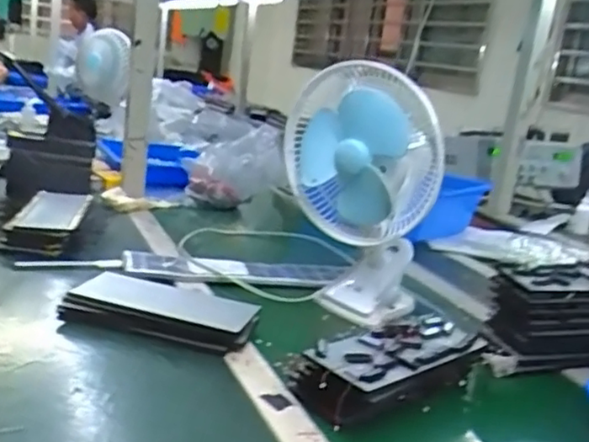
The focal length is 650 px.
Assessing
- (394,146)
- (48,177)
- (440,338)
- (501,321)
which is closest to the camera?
(440,338)

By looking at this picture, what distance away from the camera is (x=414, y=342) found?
0.65m

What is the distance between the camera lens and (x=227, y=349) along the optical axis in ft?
2.22

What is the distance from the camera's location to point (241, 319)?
69.4 centimetres

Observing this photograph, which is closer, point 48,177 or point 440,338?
point 440,338

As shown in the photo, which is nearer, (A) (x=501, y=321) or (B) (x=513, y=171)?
(A) (x=501, y=321)

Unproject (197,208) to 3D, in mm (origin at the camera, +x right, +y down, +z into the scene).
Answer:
(-188, -24, 1255)

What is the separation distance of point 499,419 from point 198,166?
82.7cm

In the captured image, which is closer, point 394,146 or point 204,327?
point 204,327

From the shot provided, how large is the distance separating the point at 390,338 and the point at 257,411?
0.15 meters

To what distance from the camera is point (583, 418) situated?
69.5 cm

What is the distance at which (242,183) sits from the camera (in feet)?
4.34

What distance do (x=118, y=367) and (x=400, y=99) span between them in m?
0.44

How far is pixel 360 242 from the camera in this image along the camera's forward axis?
2.653ft

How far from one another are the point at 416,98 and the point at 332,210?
181 millimetres

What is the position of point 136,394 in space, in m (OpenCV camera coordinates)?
(-0.145, 0.159, 0.595)

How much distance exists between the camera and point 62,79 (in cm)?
230.7

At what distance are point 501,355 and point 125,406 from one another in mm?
407

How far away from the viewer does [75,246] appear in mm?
892

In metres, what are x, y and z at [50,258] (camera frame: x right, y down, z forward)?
(-0.324, 0.050, 0.861)

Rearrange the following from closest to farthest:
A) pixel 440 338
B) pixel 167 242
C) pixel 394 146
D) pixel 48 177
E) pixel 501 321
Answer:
pixel 440 338 < pixel 501 321 < pixel 394 146 < pixel 167 242 < pixel 48 177

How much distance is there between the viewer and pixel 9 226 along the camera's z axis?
88.5 cm

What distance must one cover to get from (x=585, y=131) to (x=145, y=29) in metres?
1.88
